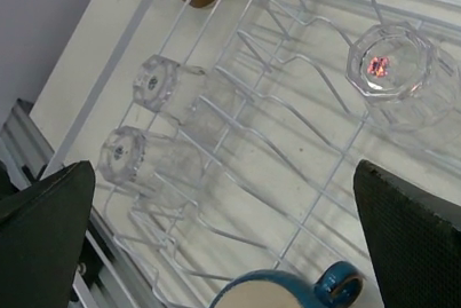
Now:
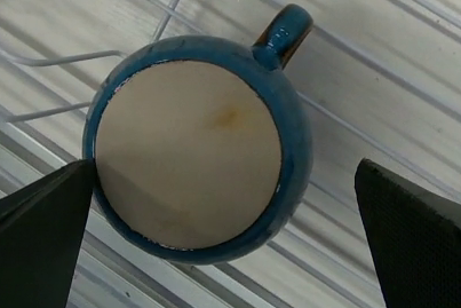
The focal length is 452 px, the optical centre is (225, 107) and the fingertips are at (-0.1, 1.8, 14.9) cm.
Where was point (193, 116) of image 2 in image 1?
out of view
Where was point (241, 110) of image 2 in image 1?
out of view
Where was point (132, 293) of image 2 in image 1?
out of view
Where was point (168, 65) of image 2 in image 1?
[255, 282]
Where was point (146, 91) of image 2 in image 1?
[241, 294]
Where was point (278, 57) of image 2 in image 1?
[331, 296]
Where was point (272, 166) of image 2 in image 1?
out of view
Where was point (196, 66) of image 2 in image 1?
[270, 285]
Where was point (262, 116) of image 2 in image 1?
out of view
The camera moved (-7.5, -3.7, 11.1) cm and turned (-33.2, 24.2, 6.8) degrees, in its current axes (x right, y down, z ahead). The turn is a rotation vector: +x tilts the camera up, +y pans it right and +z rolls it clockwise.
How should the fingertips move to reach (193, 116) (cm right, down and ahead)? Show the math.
Match in image 1: out of view, so can't triangulate
Depth ≈ 14.6 cm
Right of the camera = (x − centre x) × depth / focal length = (193 − 225) × 14.6 / 452 = -1.0 cm
Down from the camera = (y − centre y) × depth / focal length = (116 − 107) × 14.6 / 452 = 0.3 cm
Offset = (right, down, depth) − fingertips = (-1.0, 0.3, 14.6) − (-0.1, 1.8, 14.9) = (-0.9, -1.5, -0.3) cm
Is that point where the fingertips would close? maybe
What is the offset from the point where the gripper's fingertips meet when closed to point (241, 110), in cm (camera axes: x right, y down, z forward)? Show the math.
Match in image 1: out of view, so can't triangulate
Depth ≈ 14.5 cm
Right of the camera = (x − centre x) × depth / focal length = (241 − 225) × 14.5 / 452 = 0.5 cm
Down from the camera = (y − centre y) × depth / focal length = (110 − 107) × 14.5 / 452 = 0.1 cm
Offset = (right, down, depth) − fingertips = (0.5, 0.1, 14.5) − (-0.1, 1.8, 14.9) = (0.6, -1.7, -0.4) cm
Is that point where the fingertips would close? maybe
